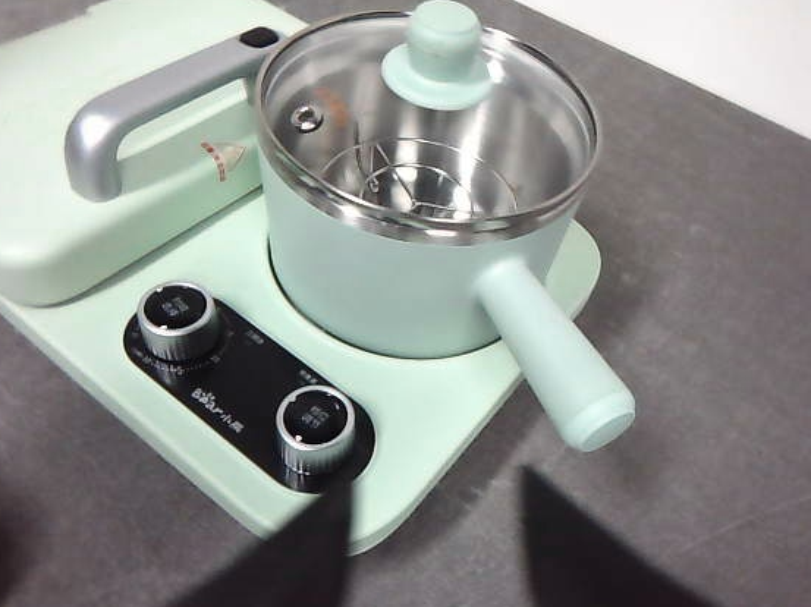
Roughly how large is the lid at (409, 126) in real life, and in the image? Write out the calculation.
True size ~ 14.9 cm
Edge pixels: (262, 147), (590, 102)
Size in the image = sqrt((590 - 262)**2 + (147 - 102)**2) = 331 px
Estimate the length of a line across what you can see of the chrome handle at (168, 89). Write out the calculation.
True size ~ 10.3 cm
Edge pixels: (69, 179), (223, 41)
Size in the image = sqrt((223 - 69)**2 + (179 - 41)**2) = 207 px
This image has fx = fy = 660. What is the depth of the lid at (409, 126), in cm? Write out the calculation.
Depth = focal length * true size / size in the image = 660 * 14.9 / 331 = 29.7 cm
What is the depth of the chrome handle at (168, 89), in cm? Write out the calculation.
Depth = focal length * true size / size in the image = 660 * 10.3 / 207 = 32.8 cm
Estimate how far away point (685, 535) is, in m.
0.352
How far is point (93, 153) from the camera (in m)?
0.299
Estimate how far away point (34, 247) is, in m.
0.297
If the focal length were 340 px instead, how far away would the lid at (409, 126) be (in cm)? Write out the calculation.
Depth = focal length * true size / size in the image = 340 * 14.9 / 331 = 15.3 cm
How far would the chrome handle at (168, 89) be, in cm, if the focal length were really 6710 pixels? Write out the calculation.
Depth = focal length * true size / size in the image = 6710 * 10.3 / 207 = 333.9 cm
